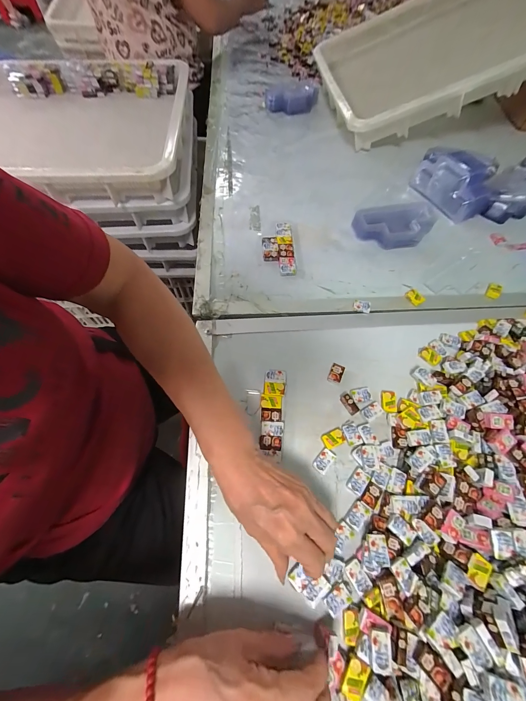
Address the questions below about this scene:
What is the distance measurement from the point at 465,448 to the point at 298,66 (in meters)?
1.071

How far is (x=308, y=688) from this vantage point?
0.202 meters

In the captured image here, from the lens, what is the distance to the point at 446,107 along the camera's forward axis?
576 mm

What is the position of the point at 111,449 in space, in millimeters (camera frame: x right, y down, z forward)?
(-179, 117, 333)

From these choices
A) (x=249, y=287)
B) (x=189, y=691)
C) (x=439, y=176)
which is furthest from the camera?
(x=439, y=176)

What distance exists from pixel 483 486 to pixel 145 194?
66.3 centimetres

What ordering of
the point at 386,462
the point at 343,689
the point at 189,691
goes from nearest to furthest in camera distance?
1. the point at 189,691
2. the point at 343,689
3. the point at 386,462

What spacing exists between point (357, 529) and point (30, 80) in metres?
1.074

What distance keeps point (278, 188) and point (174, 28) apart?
0.684 metres

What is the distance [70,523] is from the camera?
0.306 metres

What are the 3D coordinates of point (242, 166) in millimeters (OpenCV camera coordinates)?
(-44, -404, 616)

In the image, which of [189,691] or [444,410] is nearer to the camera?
[189,691]

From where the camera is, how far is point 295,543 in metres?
0.227

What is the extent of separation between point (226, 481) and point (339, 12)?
4.389 feet

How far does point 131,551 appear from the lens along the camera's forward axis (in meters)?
0.393

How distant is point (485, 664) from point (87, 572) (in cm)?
44.5

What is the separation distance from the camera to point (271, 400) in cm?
35.1

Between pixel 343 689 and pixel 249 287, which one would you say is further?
pixel 249 287

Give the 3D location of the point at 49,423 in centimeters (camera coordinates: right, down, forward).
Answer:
(-16.8, 5.8, 22.1)

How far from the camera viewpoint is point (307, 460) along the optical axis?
1.058 feet

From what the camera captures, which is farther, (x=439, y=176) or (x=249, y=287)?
(x=439, y=176)

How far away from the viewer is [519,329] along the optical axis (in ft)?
1.331

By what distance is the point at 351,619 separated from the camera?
25.9 centimetres
